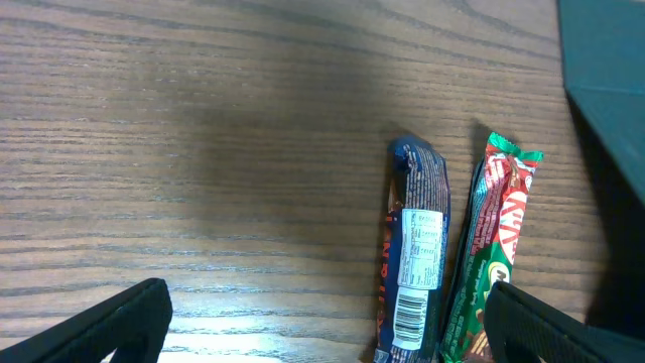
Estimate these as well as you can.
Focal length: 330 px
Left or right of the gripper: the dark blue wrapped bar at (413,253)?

right

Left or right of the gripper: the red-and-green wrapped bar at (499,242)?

right

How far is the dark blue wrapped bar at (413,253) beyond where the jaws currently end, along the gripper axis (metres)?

0.068

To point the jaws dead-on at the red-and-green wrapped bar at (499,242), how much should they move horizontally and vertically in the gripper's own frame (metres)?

right by 0.098, down by 0.038

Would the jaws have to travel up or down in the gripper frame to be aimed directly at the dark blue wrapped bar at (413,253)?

down

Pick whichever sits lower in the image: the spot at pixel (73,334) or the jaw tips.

the spot at pixel (73,334)

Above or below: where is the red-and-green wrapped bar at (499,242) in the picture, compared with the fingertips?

above

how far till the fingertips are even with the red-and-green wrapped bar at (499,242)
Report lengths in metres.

0.078

